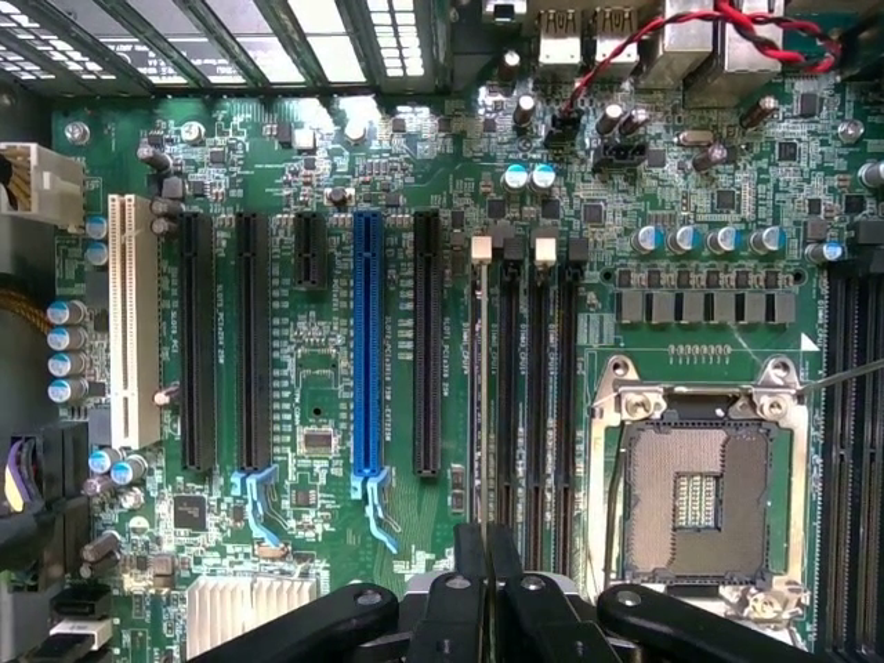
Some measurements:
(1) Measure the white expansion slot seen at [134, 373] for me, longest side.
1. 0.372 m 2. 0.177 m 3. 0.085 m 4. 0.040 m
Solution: 3
